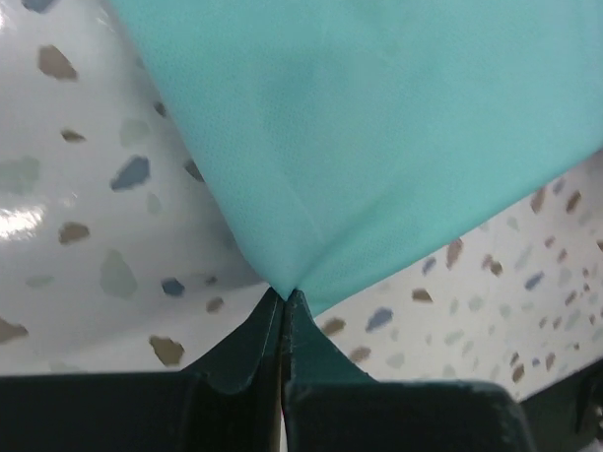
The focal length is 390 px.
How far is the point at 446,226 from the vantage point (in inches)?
7.30

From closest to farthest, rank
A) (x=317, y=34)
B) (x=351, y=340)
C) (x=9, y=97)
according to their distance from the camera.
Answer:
1. (x=9, y=97)
2. (x=317, y=34)
3. (x=351, y=340)

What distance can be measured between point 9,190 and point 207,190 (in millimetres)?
64

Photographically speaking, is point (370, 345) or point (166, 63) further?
point (370, 345)

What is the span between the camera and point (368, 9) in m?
0.146

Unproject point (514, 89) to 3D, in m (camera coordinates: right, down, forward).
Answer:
(0.103, -0.066, 0.182)

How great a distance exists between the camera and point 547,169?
201 mm

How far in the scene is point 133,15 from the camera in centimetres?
11.9

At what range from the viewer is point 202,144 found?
134mm

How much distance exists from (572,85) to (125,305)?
0.775ft

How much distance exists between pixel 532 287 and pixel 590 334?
127 mm

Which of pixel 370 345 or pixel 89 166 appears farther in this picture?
pixel 370 345

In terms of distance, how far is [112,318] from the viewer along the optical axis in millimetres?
152

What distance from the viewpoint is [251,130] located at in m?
0.140

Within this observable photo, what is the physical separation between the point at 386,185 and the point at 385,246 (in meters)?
0.027

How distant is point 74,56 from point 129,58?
1.6cm

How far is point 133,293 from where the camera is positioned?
153mm

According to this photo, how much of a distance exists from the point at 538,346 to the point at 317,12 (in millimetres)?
305

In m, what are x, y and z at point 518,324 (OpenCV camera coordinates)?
(0.163, 0.074, 0.281)

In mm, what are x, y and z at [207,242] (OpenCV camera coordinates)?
(-39, 7, 159)

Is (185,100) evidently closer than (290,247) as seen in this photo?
Yes

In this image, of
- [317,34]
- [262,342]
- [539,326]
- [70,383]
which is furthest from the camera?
[539,326]

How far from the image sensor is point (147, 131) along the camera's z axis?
0.446 ft
